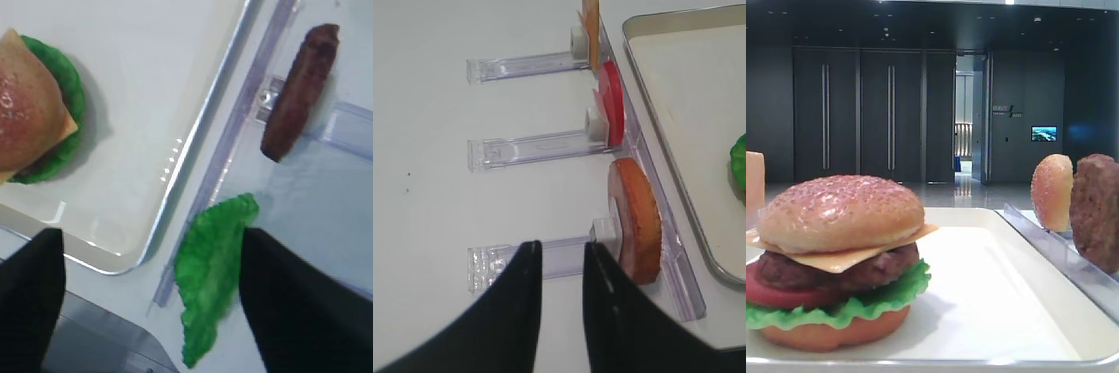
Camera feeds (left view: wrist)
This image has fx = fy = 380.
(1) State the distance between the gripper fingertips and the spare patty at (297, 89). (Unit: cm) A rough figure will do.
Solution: Approx. 13 cm.
